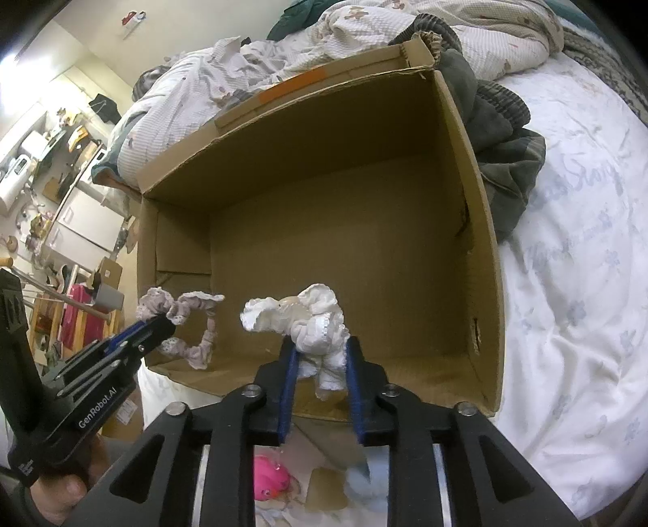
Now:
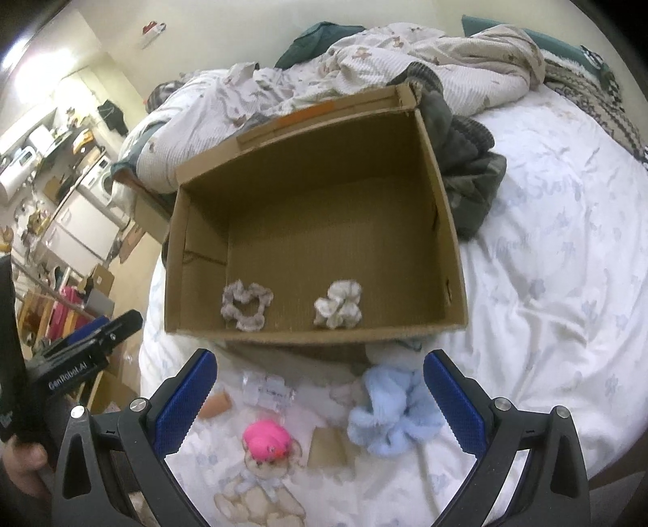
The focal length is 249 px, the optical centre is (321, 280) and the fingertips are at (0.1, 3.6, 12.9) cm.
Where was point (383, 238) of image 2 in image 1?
[392, 243]
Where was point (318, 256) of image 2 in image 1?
[311, 265]
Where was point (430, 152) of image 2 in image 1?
[459, 126]
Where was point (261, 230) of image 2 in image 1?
[245, 235]
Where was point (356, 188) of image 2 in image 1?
[357, 175]
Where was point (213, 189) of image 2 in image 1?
[186, 188]
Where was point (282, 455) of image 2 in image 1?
[279, 492]
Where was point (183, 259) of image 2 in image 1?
[156, 281]
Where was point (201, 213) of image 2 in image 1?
[172, 222]
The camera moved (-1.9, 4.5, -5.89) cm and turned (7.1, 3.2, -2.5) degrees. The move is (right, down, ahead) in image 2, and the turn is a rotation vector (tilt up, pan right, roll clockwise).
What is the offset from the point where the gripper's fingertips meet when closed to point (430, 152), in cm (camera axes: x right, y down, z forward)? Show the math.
In image 1: (459, 126)
Lens distortion: too large to triangulate
Depth by eye ≈ 15.8 cm
Right of the camera ≈ 8.2 cm
Down from the camera ≈ -9.8 cm
From the fingertips = (right, down, depth) - fingertips = (8.2, -9.8, 15.8) - (0.1, 3.6, 12.9) = (8.1, -13.4, 2.9) cm
Between the fingers? no
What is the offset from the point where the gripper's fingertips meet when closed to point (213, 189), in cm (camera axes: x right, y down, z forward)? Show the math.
In image 1: (186, 188)
Lens distortion: too large to triangulate
Depth by eye ≈ 28.1 cm
Right of the camera ≈ -13.8 cm
Down from the camera ≈ -11.7 cm
From the fingertips = (right, down, depth) - fingertips = (-13.8, -11.7, 28.1) - (0.1, 3.6, 12.9) = (-13.9, -15.3, 15.2) cm
Between the fingers? no
